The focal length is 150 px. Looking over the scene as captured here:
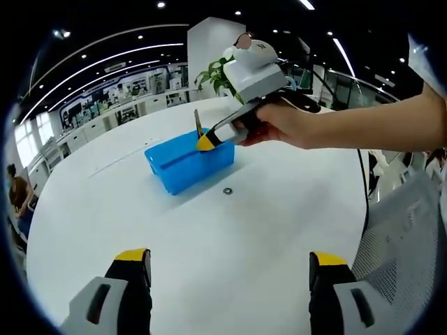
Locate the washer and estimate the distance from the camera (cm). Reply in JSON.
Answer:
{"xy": [227, 190], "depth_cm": 25.9}

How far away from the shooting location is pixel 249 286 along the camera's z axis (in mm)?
138

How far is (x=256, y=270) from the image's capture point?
0.498ft

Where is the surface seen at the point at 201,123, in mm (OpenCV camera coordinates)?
(-118, -223, 535)

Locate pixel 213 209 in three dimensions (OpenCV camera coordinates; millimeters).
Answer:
(-29, 45, 226)

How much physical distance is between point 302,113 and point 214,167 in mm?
190

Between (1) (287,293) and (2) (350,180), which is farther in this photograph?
(2) (350,180)

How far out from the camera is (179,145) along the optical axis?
321mm

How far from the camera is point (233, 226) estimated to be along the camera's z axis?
20.3 cm

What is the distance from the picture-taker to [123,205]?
0.224 m

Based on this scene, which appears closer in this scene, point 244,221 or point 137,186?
point 244,221

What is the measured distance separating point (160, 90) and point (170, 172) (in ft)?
10.419

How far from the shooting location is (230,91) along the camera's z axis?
560 mm

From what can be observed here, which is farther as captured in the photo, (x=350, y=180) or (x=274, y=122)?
(x=350, y=180)

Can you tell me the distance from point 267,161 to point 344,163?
25.0cm

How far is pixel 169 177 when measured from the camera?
0.728ft

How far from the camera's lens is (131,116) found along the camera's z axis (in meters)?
2.975

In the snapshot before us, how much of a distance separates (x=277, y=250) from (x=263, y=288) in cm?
5.4
